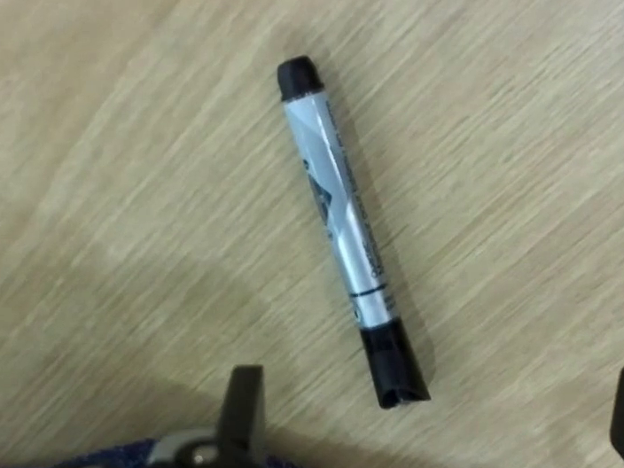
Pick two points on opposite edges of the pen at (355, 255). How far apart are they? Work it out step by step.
True size ≈ 13.2 cm
Edge pixels: (290, 59), (405, 402)
Size in pixels = √((405 − 290)² + (402 − 59)²) = 362 px
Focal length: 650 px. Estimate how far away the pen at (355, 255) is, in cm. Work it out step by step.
Depth = focal length × true size / size in pixels = 650 × 13.2 / 362 = 23.7 cm
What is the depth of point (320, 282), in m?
0.26
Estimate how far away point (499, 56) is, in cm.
23.2
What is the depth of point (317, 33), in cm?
23.0
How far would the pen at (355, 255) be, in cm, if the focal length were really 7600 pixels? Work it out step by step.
Depth = focal length × true size / size in pixels = 7600 × 13.2 / 362 = 277.1 cm
